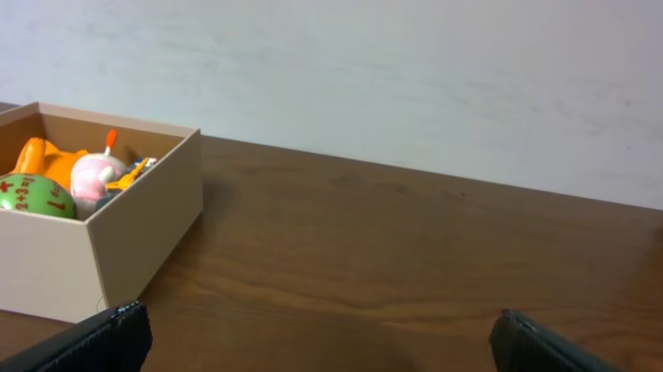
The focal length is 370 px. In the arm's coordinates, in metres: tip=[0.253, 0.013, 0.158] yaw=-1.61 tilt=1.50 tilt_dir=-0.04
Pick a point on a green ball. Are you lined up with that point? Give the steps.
Green ball: at (29, 192)
Spot straight below the gripper: below the picture
Gap right in the picture ≈ -0.210 m
Gap up in the picture ≈ 0.167 m
Picture right, in the arm's axes = (cos(yaw), sin(yaw)) = (cos(-1.61), sin(-1.61)) = (-0.039, -0.999)
Picture up, in the arm's axes = (-sin(yaw), cos(yaw)) = (0.999, -0.039)
Move = gap right * picture right + gap up * picture up = -0.210 * (-0.039, -0.999) + 0.167 * (0.999, -0.039) = (0.175, 0.203) m
New position = tip + move = (0.253, 0.013) + (0.175, 0.203) = (0.428, 0.216) m
Length of the move = sqrt(0.175^2 + 0.203^2) = 0.268 m
Lined up (within 0.02 m)? 0.268 >= 0.02, so no
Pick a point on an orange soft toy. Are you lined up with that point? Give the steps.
Orange soft toy: at (44, 161)
Spot straight below the gripper: below the picture
Gap right in the picture ≈ -0.267 m
Gap up in the picture ≈ 0.262 m
Picture right, in the arm's axes = (cos(yaw), sin(yaw)) = (cos(-1.61), sin(-1.61)) = (-0.039, -0.999)
Picture up, in the arm's axes = (-sin(yaw), cos(yaw)) = (0.999, -0.039)
Move = gap right * picture right + gap up * picture up = -0.267 * (-0.039, -0.999) + 0.262 * (0.999, -0.039) = (0.272, 0.257) m
New position = tip + move = (0.253, 0.013) + (0.272, 0.257) = (0.525, 0.270) m
Length of the move = sqrt(0.272^2 + 0.257^2) = 0.374 m
Lined up (within 0.02 m)? 0.374 >= 0.02, so no
